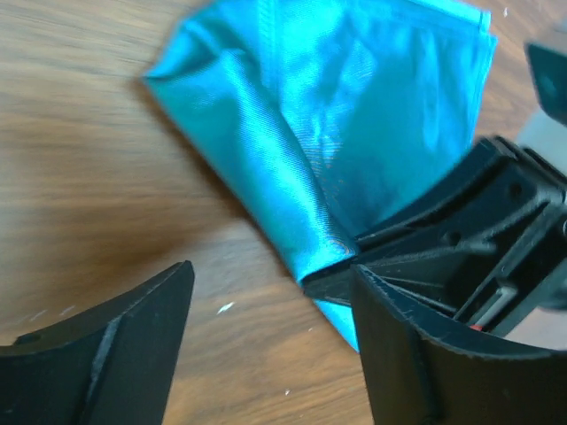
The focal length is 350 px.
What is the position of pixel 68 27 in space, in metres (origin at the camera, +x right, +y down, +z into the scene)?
(-0.078, -0.066, 0.120)

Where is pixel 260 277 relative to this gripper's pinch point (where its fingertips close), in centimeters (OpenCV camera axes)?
(-0.8, 1.0, 4.5)

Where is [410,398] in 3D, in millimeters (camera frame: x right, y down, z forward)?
(28, 43, 80)

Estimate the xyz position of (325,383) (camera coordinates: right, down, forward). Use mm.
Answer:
(26, 123, 250)

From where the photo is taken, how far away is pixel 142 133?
14.2 centimetres

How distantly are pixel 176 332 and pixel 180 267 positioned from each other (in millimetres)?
24

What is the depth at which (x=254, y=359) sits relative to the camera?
0.207 m

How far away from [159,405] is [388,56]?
8.12 inches

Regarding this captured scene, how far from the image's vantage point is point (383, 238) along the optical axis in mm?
183

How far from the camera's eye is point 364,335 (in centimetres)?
12.3

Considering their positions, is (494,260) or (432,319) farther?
(494,260)

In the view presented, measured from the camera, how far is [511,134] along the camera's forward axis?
0.299m

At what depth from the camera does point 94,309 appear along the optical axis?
0.305 feet

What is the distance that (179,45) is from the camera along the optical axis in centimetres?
14.0

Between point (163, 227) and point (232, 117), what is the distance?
59 millimetres

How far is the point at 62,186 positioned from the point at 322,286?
0.424 ft

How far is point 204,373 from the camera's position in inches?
7.47

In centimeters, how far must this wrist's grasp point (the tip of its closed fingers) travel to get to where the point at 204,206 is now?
4.6

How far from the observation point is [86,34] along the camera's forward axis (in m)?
0.123

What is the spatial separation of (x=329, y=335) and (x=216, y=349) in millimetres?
83

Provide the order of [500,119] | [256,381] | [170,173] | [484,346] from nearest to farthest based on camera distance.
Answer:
[484,346], [170,173], [256,381], [500,119]

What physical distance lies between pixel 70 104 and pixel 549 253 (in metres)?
0.207

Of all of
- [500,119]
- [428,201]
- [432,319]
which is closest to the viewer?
[432,319]

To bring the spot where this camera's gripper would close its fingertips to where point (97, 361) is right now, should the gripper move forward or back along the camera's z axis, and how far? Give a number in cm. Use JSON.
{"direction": "back", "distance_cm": 7.4}

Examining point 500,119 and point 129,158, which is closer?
point 129,158

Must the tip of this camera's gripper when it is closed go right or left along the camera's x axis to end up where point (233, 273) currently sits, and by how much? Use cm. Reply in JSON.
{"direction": "left", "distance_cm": 2.1}

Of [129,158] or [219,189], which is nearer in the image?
[129,158]
